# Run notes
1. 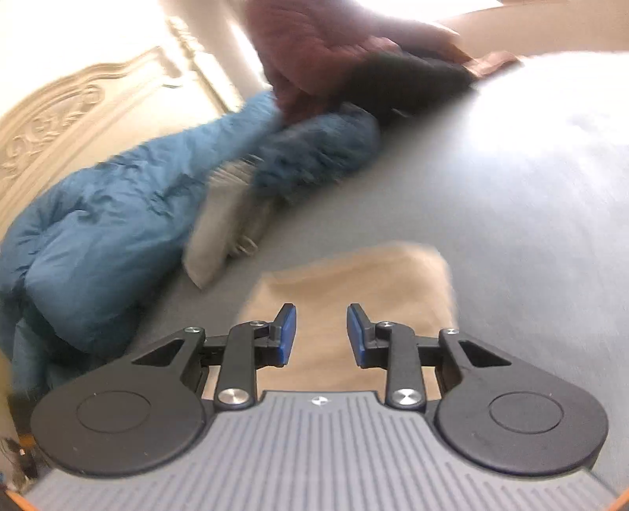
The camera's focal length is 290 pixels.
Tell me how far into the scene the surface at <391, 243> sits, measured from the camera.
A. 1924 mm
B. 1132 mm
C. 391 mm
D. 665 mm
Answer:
C.
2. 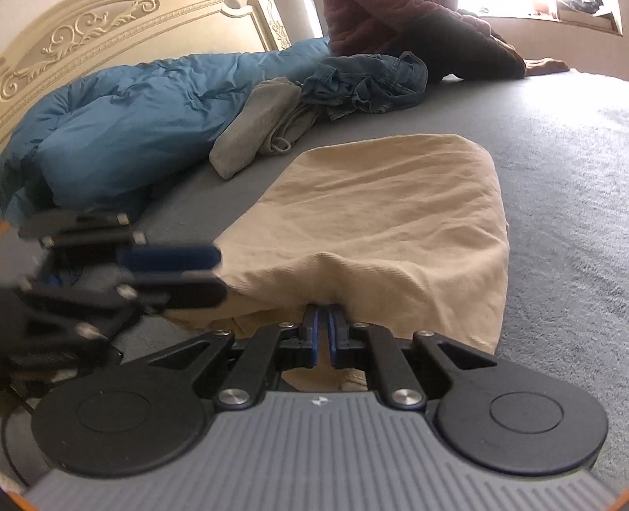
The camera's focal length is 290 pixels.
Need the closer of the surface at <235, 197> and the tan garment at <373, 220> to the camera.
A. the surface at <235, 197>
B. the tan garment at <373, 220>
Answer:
B.
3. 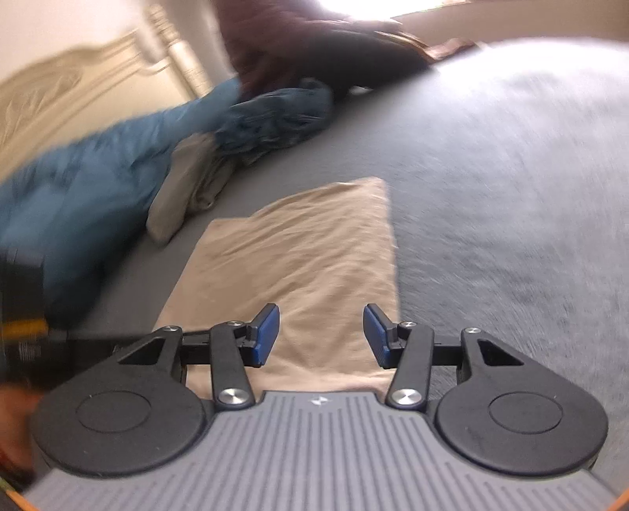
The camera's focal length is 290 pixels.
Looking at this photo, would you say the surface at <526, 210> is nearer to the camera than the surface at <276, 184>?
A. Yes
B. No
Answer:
A.
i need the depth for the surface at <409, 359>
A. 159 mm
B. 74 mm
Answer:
B.
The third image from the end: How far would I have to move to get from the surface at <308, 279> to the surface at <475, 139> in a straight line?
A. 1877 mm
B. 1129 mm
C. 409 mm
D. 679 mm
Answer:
C.
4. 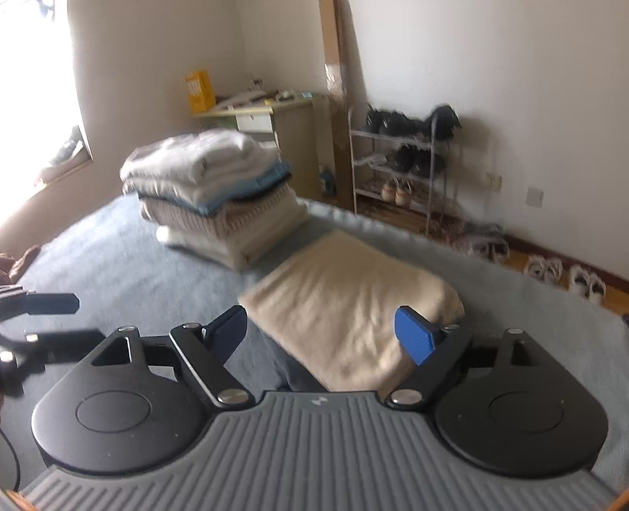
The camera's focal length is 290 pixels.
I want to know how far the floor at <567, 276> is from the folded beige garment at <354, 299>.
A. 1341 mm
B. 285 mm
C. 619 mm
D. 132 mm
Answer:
A.
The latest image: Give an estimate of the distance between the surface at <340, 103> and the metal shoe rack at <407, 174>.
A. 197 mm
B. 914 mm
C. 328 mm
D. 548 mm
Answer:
D.
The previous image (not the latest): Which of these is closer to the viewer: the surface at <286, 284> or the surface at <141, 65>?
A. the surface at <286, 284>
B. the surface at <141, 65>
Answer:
A.
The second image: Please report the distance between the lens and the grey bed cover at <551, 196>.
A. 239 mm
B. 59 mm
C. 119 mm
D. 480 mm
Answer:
A.
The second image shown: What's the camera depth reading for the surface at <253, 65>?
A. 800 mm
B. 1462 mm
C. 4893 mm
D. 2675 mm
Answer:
A.
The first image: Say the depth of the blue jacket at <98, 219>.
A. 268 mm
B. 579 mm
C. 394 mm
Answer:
B.
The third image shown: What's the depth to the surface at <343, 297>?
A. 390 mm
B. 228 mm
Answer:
B.
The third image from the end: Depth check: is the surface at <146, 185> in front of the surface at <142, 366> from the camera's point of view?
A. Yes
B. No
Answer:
B.
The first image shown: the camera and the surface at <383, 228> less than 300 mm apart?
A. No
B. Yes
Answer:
A.
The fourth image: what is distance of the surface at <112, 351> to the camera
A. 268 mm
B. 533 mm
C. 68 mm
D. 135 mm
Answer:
C.
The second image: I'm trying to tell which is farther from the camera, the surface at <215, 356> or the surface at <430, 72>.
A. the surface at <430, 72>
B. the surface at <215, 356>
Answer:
A.
